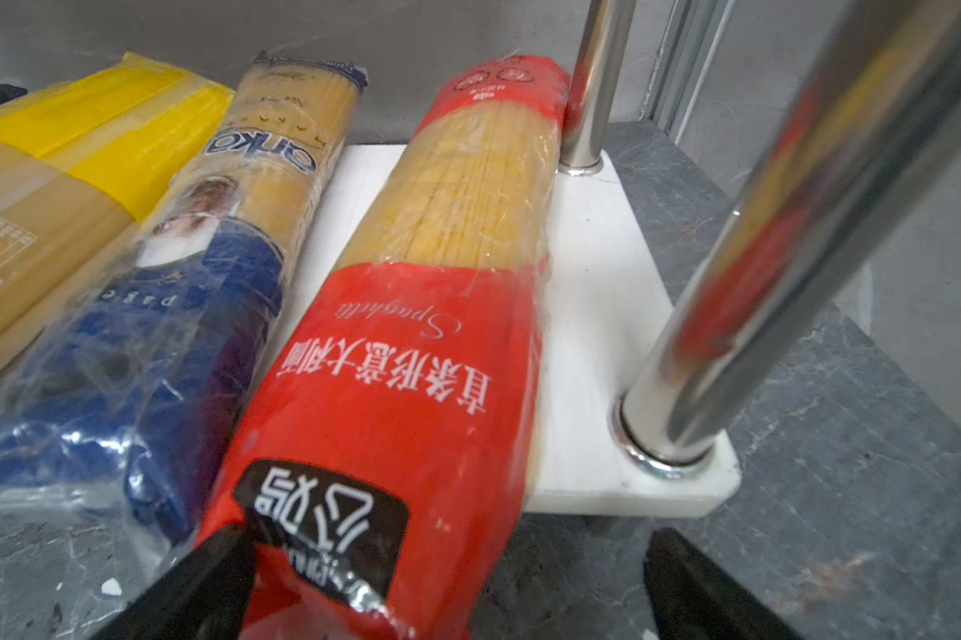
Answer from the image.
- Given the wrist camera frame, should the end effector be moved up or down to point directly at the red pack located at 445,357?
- Up.
